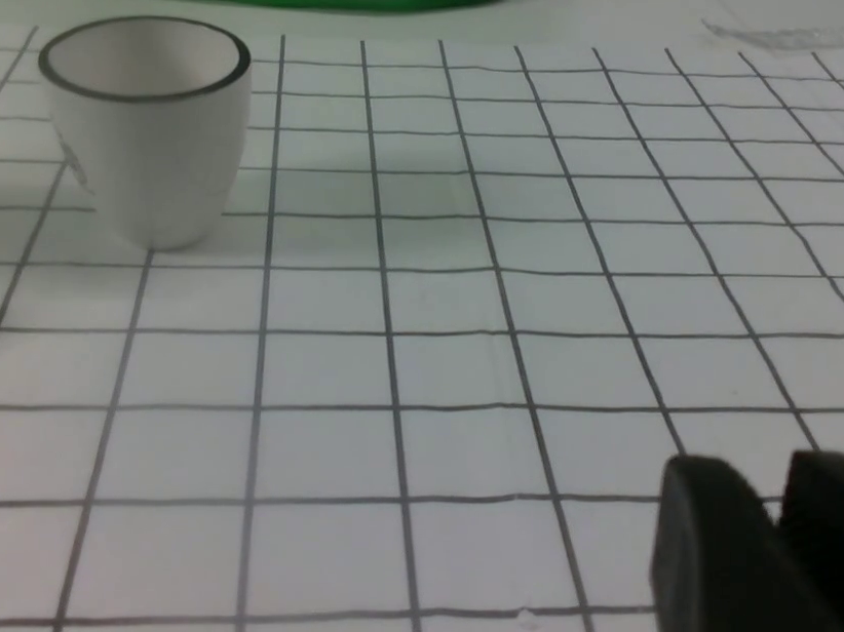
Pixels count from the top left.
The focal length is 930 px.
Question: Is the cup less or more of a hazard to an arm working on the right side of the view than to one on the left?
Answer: less

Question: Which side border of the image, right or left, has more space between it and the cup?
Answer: right

